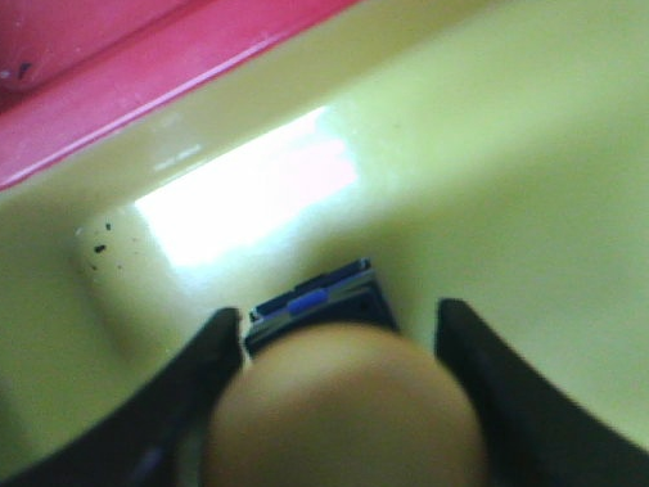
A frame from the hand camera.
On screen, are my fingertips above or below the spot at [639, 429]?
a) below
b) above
b) above

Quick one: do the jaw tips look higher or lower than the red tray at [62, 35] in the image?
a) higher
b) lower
b) lower

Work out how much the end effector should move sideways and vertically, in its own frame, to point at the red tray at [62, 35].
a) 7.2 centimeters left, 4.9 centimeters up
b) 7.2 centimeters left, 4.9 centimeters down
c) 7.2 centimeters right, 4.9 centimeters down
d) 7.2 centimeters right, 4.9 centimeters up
a) 7.2 centimeters left, 4.9 centimeters up

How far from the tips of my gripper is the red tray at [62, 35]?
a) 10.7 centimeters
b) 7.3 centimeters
a) 10.7 centimeters

